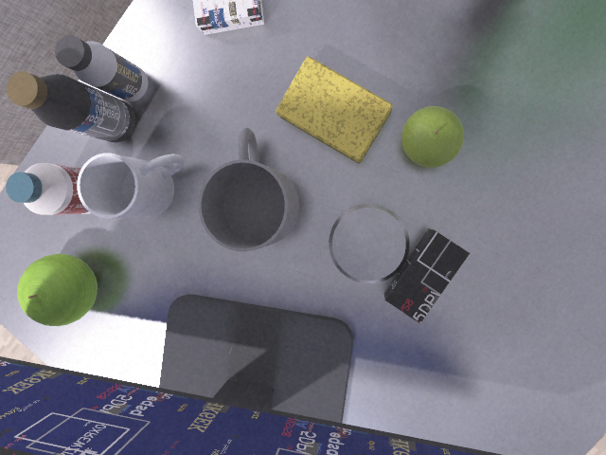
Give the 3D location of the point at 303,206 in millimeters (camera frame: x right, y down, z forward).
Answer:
(1, -24, 552)

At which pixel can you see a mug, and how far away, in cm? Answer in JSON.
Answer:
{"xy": [116, 185], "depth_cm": 56.3}

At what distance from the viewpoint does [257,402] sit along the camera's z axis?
51.2 centimetres

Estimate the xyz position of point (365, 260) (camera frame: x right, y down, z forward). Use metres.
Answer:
(0.066, 0.034, 0.509)

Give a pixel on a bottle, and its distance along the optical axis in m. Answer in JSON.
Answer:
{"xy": [101, 67], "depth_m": 0.483}

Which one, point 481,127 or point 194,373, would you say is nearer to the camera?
point 481,127

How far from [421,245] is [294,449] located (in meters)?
0.233

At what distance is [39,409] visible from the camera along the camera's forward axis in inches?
16.39

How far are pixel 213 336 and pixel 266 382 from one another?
0.081 metres

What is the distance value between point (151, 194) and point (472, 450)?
40.6 centimetres

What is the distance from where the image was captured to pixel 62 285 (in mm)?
523

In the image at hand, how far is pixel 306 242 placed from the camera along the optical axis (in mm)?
553

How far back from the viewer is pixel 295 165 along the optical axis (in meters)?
0.551

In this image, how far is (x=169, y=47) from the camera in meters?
0.567

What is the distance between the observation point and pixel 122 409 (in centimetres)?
43.5

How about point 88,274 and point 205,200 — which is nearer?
point 205,200

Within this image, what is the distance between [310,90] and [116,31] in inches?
9.90

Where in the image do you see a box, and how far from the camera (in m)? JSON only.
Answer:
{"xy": [425, 275], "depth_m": 0.492}

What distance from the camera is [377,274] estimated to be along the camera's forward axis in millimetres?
508

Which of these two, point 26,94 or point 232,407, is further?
point 232,407
